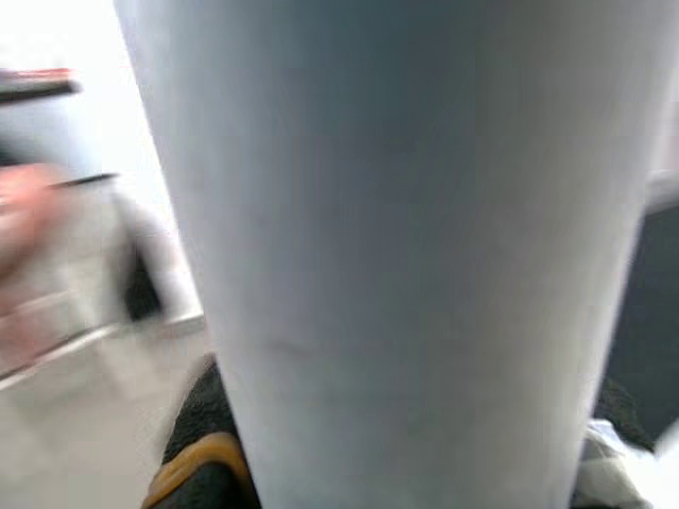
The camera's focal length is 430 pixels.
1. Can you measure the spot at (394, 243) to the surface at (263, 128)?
Around 1.8cm, point to point.
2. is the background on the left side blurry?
yes, the background on the left is very blurry.
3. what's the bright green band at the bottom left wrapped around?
the band is orange-tan, not green, and it's around a dark fuzzy thing
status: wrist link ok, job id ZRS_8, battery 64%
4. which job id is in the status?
the job id is ZRS_8
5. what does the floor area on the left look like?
it's a pale, greyish-beige surface that's quite blurry.
